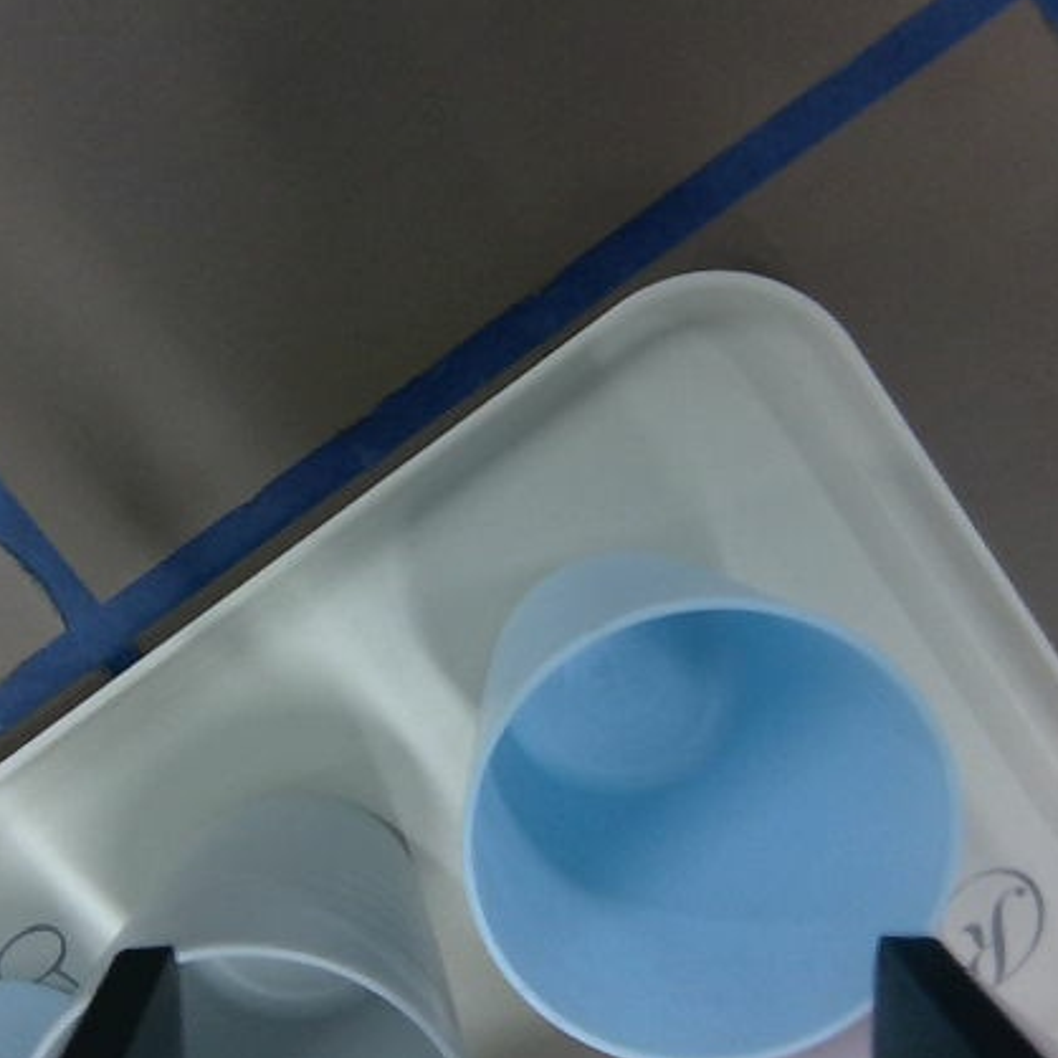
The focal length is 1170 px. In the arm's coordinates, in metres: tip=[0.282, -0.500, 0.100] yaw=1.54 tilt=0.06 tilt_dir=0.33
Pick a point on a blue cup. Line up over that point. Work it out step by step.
Blue cup: at (712, 806)
Spot straight below the gripper: (503, 873)
Gap right in the picture ≈ 0.047 m
Gap up in the picture ≈ -0.010 m, ignoring height (the point only appears above the landing spot because of the viewpoint)
Picture right, in the arm's axes = (cos(yaw), sin(yaw)) = (cos(1.54), sin(1.54)) = (0.031, 1.000)
Picture up, in the arm's axes = (-sin(yaw), cos(yaw)) = (-1.000, 0.031)
Move = gap right × picture right + gap up × picture up = 0.047 × (0.031, 1.000) + (-0.010) × (-1.000, 0.031) = (0.011, 0.047) m
New position = tip + move = (0.282, -0.500) + (0.011, 0.047) = (0.293, -0.453) m
Distance to move = √(0.011² + 0.047²) = 0.048 m
Lined up already (within 0.02 m)? 0.048 ≥ 0.02, so no
